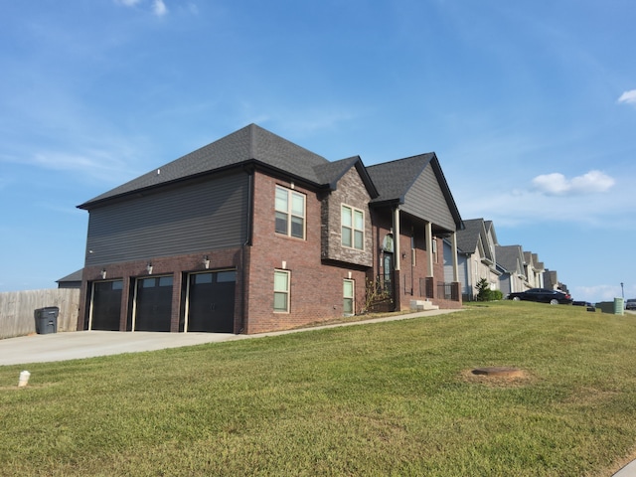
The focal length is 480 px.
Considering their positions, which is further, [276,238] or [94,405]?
[276,238]

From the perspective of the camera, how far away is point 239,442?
188 inches

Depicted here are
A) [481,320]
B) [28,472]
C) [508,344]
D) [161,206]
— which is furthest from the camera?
[161,206]

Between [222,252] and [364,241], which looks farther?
[364,241]

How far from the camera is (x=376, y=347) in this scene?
35.4ft

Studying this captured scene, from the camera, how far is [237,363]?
9.59 metres

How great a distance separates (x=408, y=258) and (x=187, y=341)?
1418 centimetres

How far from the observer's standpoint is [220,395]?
6750mm

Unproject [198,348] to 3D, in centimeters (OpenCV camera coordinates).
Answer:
(-322, 295, 1298)

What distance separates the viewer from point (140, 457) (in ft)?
14.7

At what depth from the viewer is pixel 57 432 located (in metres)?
5.26

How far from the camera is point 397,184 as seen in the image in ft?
78.3

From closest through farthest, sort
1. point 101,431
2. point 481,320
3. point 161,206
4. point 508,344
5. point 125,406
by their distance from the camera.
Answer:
point 101,431 < point 125,406 < point 508,344 < point 481,320 < point 161,206

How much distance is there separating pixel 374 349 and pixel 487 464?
630 cm

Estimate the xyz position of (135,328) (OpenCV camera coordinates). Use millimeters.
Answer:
(-7958, 3925, 21062)

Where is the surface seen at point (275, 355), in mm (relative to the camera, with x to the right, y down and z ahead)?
(-913, 2523, 10430)

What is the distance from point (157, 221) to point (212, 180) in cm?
368

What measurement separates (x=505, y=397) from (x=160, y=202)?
17.7 m

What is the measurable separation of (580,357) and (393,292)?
44.2 ft

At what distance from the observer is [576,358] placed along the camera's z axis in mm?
9344

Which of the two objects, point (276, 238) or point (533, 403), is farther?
point (276, 238)

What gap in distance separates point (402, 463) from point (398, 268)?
59.7 ft

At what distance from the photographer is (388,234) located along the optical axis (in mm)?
24547
